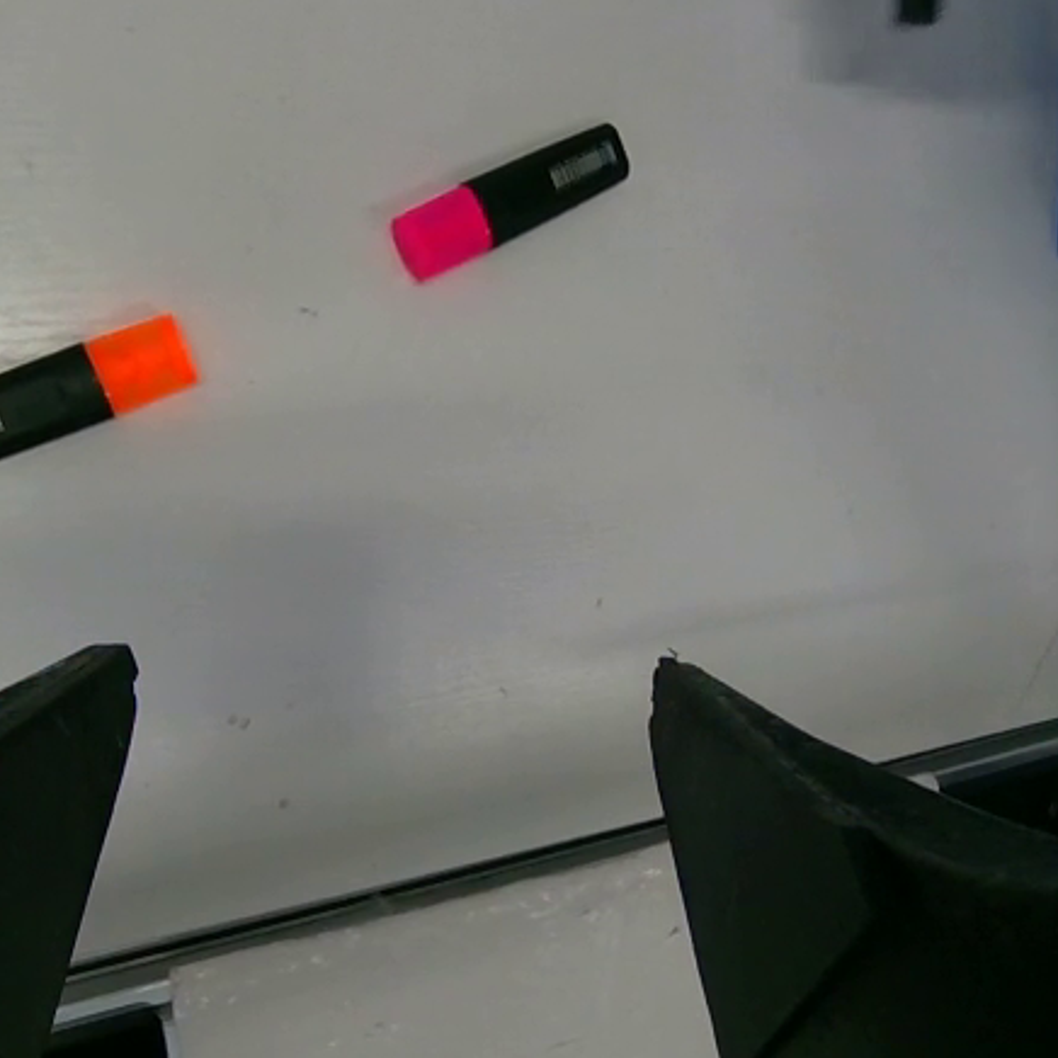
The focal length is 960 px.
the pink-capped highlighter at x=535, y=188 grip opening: 1.0 in
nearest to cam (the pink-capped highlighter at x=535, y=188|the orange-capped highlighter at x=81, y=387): The orange-capped highlighter
